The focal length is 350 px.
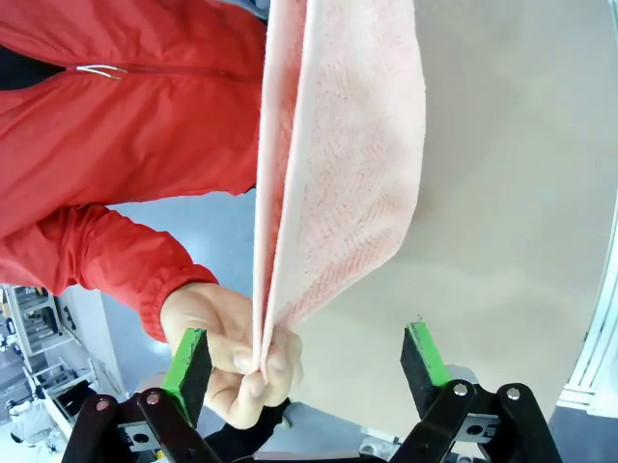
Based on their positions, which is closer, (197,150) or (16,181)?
(16,181)

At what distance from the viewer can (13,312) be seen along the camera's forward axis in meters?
3.035

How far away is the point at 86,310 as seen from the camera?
10.826ft

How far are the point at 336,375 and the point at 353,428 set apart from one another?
1.444 meters

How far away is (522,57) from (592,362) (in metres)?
0.607

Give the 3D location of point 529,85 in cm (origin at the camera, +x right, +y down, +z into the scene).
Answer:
(31.9, -21.9, 40.1)

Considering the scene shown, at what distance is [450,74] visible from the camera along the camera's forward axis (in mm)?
459

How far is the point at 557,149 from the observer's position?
401mm

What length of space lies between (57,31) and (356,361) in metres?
0.734

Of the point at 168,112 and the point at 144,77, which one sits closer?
the point at 144,77

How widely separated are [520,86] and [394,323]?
0.442 meters

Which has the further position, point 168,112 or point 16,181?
point 168,112

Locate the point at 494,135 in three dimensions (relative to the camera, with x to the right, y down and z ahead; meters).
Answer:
(0.272, -0.148, 0.447)

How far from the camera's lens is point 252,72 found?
0.579 metres

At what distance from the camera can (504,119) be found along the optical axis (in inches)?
17.09

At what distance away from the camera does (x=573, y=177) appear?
397mm

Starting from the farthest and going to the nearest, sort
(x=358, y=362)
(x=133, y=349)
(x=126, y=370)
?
(x=126, y=370)
(x=133, y=349)
(x=358, y=362)

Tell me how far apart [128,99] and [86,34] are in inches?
4.52

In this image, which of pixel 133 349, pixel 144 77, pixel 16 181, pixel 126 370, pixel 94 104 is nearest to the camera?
pixel 16 181

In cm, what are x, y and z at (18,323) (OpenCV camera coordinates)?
(-350.0, 104.9, 310.2)

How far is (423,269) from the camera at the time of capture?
1.791 feet

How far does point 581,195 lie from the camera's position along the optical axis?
0.394 meters

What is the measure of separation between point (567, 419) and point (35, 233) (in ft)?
7.146
